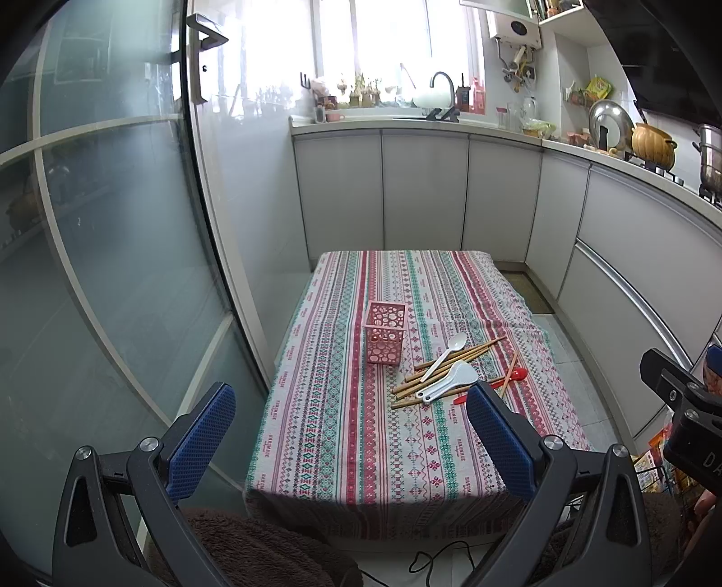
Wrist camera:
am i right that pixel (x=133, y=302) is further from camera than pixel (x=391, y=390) No.
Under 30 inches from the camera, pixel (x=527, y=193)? No.
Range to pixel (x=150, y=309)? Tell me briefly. It's roughly 10.9 inches from the lens.
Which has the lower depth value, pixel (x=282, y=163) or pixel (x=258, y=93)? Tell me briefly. Pixel (x=258, y=93), I think.
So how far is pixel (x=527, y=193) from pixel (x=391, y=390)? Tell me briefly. It comes to 49.5 inches.
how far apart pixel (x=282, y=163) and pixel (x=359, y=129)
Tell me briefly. Somewhere around 14.9 inches.
